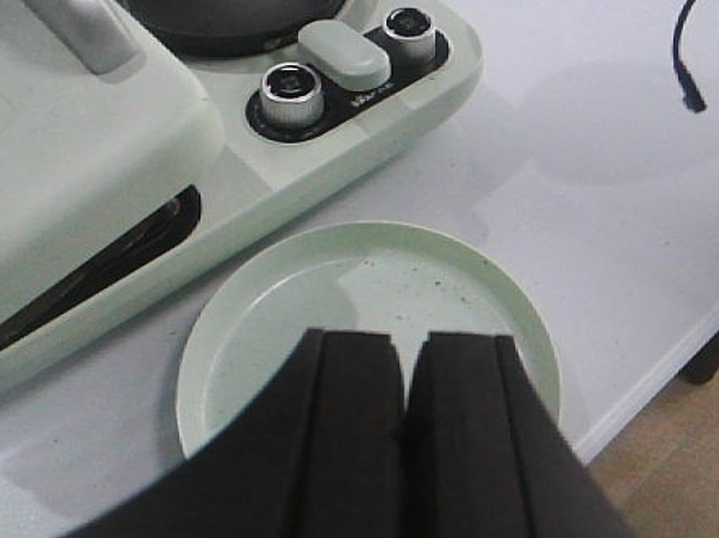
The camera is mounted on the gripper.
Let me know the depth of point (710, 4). 0.585 meters.
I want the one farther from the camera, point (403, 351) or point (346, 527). Point (403, 351).
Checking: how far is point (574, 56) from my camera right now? 0.552 meters.
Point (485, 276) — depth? 0.431 meters.
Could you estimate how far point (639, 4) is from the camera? 0.584 meters.
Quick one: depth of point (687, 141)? 0.506 meters.
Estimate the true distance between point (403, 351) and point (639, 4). 0.350 meters.
